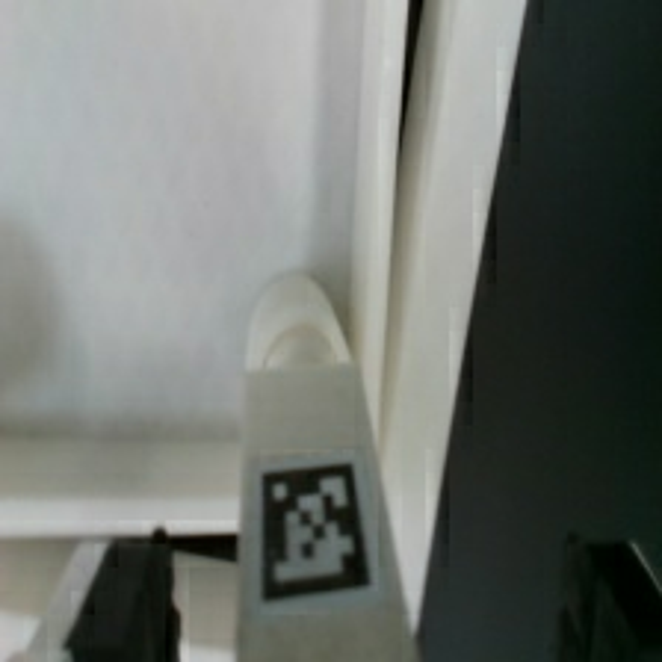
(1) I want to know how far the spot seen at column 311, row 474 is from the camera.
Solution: 0.103 m
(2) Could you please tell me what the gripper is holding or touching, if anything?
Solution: Nothing that can be clearly seen.
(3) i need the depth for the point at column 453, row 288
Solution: 0.148 m
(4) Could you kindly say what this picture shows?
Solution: It shows a close, slightly blurry view of a pale bar bearing a black-and-white patterned marker, in front of a white framed panel beside a dark area.
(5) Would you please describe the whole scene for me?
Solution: A pale bar with a black-and-white square-patterned marker extends up from the bottom of the view, with a rounded white tip at its far end. Behind it is a white panel with raised, frame-like edges, and a dark area fills the right side. Dark shapes appear in both lower corners.
